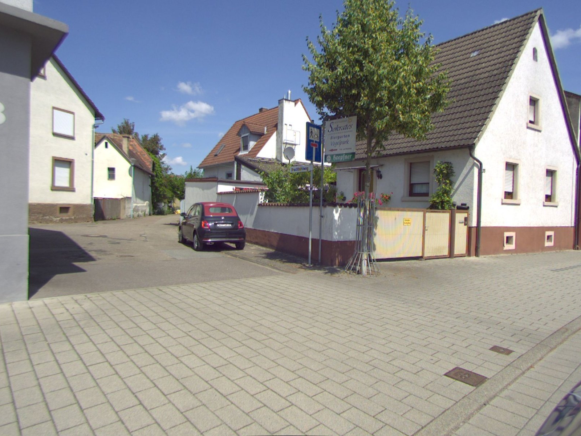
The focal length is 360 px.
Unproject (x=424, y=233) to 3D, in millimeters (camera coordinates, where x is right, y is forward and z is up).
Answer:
(4014, 10797, -449)

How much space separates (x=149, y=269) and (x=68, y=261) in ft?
7.03

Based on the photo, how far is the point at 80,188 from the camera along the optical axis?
21.2 metres

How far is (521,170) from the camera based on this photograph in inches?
520

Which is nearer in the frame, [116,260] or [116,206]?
[116,260]

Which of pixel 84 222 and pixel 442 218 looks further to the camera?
pixel 84 222

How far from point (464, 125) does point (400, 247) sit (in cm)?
518

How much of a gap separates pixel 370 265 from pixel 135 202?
27.4 meters

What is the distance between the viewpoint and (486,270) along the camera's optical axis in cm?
918

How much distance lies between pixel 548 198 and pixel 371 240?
9.42 meters

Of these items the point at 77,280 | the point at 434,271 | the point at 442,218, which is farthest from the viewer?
the point at 442,218

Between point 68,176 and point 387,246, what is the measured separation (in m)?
19.0

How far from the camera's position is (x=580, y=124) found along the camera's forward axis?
52.7 feet

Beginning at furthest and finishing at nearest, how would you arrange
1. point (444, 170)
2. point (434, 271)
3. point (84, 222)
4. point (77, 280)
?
point (84, 222) > point (444, 170) > point (434, 271) > point (77, 280)

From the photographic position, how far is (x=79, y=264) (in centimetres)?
799

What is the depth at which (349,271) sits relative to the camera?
8229mm

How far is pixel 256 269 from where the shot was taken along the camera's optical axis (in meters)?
8.42

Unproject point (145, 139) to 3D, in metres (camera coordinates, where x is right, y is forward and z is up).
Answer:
(-18.28, 45.44, 9.54)

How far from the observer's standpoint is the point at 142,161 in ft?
122

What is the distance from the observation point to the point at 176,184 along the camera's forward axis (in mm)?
22002

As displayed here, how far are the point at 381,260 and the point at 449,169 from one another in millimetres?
4545

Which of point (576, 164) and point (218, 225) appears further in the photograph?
point (576, 164)

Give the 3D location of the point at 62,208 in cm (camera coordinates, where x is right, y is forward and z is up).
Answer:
(-1289, 2035, 53)
